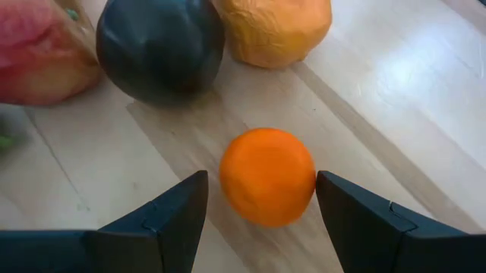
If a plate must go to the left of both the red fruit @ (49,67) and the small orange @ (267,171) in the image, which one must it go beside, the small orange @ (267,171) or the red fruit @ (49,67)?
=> The red fruit
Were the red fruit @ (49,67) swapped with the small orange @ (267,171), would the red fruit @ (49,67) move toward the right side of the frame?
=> Yes
